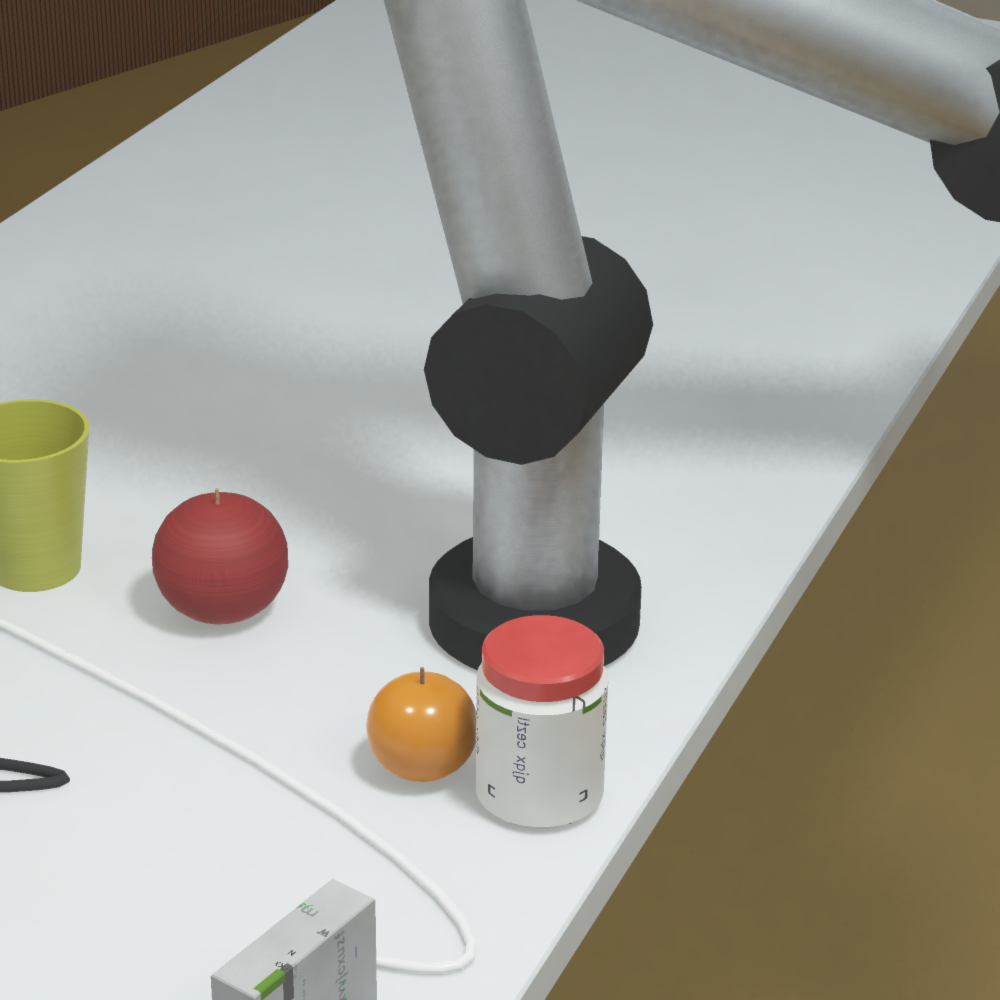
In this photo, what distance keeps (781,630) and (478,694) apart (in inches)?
73.44

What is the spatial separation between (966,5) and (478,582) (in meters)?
3.19

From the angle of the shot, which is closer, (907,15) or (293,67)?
(907,15)

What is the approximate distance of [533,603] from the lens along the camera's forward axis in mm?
1523

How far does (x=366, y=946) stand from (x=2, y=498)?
45.1 centimetres

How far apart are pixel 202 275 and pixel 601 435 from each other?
0.60 m

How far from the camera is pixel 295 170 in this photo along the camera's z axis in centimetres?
218.6

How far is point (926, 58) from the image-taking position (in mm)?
1446

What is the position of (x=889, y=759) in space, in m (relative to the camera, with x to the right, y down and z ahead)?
(0.452, 0.301, 2.973)

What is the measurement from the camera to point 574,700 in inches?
53.50

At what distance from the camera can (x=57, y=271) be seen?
2006mm

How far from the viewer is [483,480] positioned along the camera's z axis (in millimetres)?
1500

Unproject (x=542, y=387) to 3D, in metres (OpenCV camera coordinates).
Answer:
(0.024, -0.063, 1.426)

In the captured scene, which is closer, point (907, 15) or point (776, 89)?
point (907, 15)

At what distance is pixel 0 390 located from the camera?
1833 millimetres

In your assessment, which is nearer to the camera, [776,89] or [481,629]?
[481,629]

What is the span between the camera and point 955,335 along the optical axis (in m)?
1.95

